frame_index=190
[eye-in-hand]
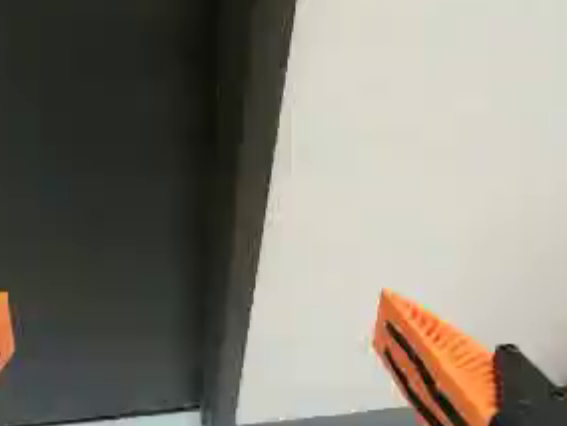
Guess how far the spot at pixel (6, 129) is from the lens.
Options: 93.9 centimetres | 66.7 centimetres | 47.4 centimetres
47.4 centimetres
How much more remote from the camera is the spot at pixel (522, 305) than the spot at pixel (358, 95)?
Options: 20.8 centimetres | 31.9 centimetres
31.9 centimetres
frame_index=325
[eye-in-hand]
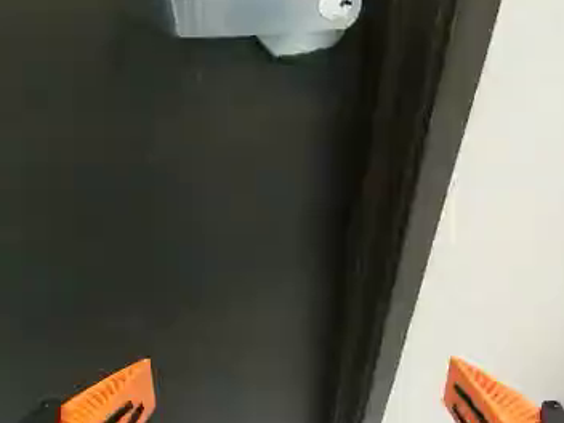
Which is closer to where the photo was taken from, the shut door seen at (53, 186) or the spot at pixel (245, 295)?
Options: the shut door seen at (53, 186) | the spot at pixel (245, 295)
the shut door seen at (53, 186)
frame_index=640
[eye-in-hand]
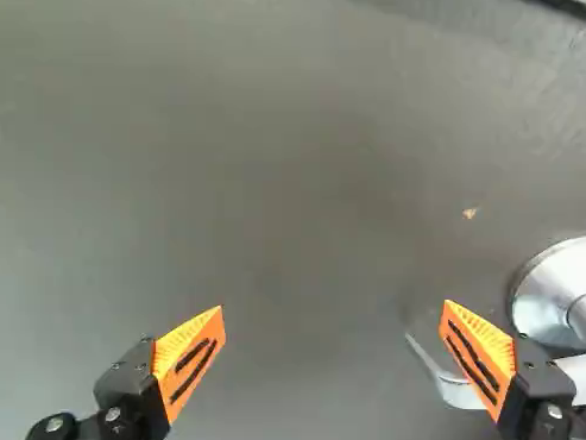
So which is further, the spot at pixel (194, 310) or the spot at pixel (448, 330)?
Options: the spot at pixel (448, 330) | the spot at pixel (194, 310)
the spot at pixel (194, 310)
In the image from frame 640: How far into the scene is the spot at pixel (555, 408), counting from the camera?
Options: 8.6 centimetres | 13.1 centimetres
8.6 centimetres
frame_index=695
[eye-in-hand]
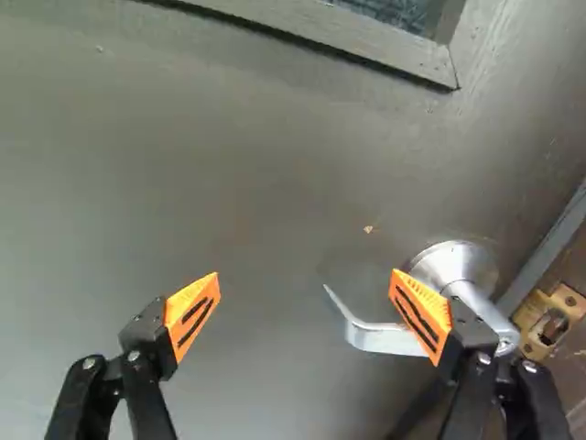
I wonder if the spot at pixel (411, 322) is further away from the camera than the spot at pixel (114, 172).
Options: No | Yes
No
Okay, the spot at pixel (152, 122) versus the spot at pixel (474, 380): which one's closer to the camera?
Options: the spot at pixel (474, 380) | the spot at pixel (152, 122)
the spot at pixel (474, 380)
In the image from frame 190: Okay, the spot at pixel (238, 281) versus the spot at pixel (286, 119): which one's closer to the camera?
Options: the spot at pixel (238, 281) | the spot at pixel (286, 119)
the spot at pixel (286, 119)
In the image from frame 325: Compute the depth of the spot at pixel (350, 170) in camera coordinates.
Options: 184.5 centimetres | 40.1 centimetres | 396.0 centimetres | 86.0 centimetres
40.1 centimetres
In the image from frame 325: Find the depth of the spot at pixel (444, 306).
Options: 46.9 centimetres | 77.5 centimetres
46.9 centimetres
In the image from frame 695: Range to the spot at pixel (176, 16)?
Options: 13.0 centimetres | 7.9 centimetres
13.0 centimetres
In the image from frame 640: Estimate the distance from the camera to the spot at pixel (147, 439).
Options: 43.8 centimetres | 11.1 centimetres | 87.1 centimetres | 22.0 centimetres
11.1 centimetres
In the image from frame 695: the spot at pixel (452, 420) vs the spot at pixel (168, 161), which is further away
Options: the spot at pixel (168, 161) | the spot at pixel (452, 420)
the spot at pixel (168, 161)
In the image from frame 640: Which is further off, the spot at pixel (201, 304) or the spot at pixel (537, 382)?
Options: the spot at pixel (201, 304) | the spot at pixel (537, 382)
the spot at pixel (201, 304)
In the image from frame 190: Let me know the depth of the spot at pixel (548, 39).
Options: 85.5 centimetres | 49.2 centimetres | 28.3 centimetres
49.2 centimetres
